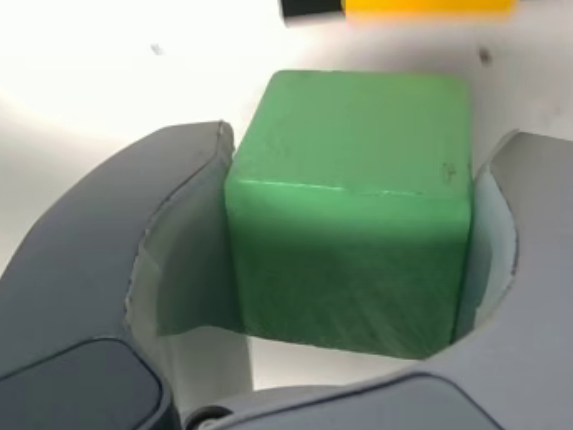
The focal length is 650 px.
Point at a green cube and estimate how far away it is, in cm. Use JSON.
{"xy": [348, 208], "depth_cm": 10.3}
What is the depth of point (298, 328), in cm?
11.8
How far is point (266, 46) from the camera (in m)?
0.254
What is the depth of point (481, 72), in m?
0.244
